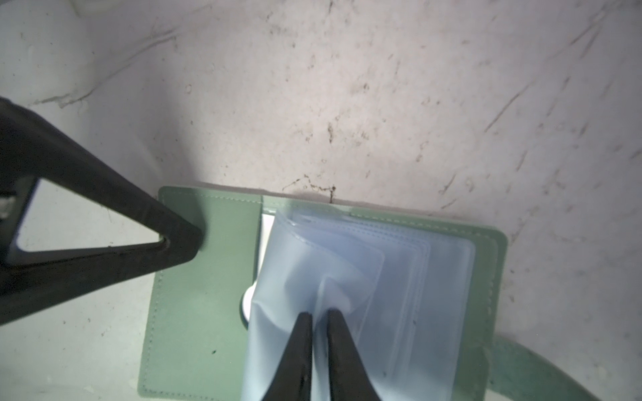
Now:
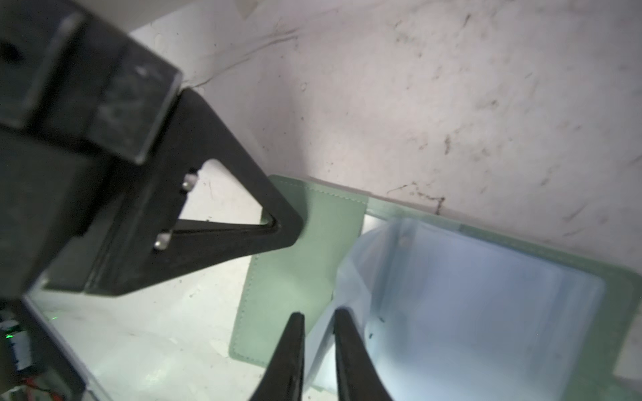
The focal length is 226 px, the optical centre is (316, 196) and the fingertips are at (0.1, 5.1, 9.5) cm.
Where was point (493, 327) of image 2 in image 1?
[391, 309]
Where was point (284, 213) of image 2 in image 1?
[168, 225]
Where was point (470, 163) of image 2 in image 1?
[353, 149]
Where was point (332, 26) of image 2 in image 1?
[208, 22]
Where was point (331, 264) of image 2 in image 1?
[236, 272]
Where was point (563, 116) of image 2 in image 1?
[424, 93]
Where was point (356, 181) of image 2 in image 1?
[252, 181]
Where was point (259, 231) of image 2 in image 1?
[143, 249]
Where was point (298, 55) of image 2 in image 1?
[179, 56]
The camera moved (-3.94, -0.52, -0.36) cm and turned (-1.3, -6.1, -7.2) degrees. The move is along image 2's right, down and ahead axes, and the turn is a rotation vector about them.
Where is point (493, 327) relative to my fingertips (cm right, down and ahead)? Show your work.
Same point in image 1: (391, 309)
Lens distortion: small
Without the rotation = (391, 309) rotated by (1.3, 6.1, 7.2) degrees = (403, 317)
Parallax in x = 403 - 493 = -90 px
Pixels from centre = 403 - 316 = 87 px
Depth = (focal length * move right - pixels from centre * move ahead) / parallax = (226 * (-3.94) - 87 * (-0.36)) / (-90) = (-890.44 - (-31.32)) / (-90) = -859.12 / (-90) = 9.5 cm
Right of the camera: about 7.5 cm
Down from the camera: about 5.2 cm
Offset = (right, down, depth) - fingertips = (7.5, 5.2, 9.5) - (0.1, 5.1, 9.5) = (7.4, 0.1, 0.0) cm
Would closing now pinch that exact spot? no
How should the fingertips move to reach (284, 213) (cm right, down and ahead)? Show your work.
Same point in image 1: (168, 225)
Lens distortion: small
Without the rotation = (168, 225) rotated by (1.3, 6.1, 7.2) degrees = (198, 202)
Parallax in x = 198 - 284 = -86 px
Pixels from centre = 198 - 316 = -118 px
Depth = (focal length * move right - pixels from centre * move ahead) / parallax = (226 * (-3.94) - (-118) * (-0.36)) / (-86) = (-890.44 - 42.48) / (-86) = -932.92 / (-86) = 10.8 cm
Right of the camera = (x - centre x) * depth / focal length = (284 - 316) * 10.8 / 226 = -1.5 cm
Down from the camera = (y - centre y) * depth / focal length = (213 - 196) * 10.8 / 226 = 0.8 cm
Offset = (right, down, depth) - fingertips = (-1.5, 0.8, 10.8) - (0.1, 5.1, 9.5) = (-1.6, -4.3, 1.3) cm
Would closing now pinch that exact spot? no
